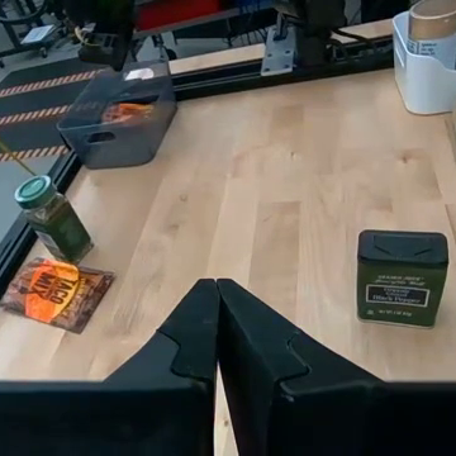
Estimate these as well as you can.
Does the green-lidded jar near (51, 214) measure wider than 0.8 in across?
yes
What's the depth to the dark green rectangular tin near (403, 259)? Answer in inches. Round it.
Its depth is about 11 in.
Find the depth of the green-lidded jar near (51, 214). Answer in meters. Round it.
It's roughly 0.46 m from the lens.
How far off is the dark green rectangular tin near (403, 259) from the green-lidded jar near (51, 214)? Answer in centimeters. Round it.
35 cm or so.
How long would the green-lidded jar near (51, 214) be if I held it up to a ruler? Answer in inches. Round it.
4 in.
